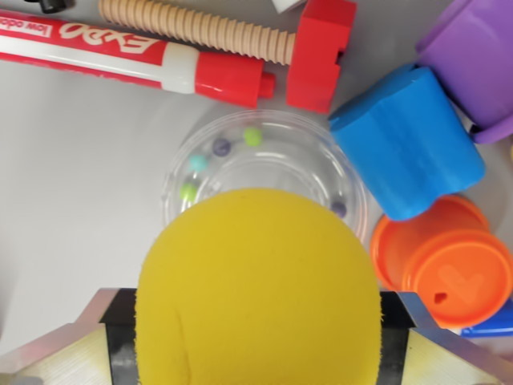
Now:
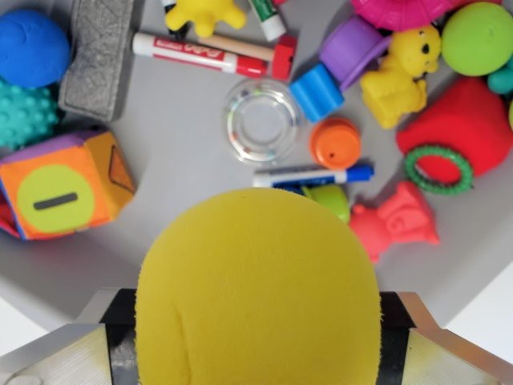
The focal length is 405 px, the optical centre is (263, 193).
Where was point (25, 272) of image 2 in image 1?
out of view
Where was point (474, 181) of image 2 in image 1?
out of view
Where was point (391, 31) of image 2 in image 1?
out of view
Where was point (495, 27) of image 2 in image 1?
out of view
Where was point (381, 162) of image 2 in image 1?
out of view
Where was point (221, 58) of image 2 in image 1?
[157, 59]
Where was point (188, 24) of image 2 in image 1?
out of view
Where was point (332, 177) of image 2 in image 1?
hidden
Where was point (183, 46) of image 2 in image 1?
[55, 29]
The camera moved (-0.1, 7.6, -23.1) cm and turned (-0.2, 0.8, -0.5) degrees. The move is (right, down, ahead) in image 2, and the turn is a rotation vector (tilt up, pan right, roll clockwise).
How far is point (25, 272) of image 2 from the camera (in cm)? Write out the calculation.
In image 1: out of view, so can't triangulate
Depth ≈ 35.9 cm
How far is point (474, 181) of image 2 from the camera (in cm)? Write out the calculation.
In image 1: out of view, so can't triangulate
Depth ≈ 41.0 cm
